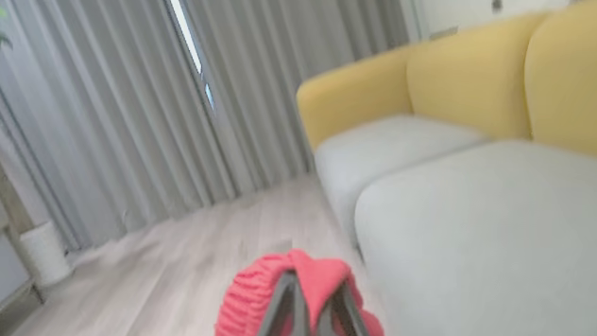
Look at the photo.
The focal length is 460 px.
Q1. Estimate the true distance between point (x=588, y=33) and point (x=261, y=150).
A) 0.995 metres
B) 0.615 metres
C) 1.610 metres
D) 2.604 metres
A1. D) 2.604 metres

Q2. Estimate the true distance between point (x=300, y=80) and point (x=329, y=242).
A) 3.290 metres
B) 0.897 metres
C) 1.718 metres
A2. C) 1.718 metres

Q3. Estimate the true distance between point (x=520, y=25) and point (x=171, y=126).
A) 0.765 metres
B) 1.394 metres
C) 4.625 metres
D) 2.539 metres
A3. D) 2.539 metres

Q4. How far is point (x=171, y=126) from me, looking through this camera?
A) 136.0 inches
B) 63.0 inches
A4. A) 136.0 inches

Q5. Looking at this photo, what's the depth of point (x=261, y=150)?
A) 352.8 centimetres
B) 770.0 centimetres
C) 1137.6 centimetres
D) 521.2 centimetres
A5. A) 352.8 centimetres

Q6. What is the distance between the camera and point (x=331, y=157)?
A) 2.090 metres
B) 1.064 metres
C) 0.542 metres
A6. A) 2.090 metres

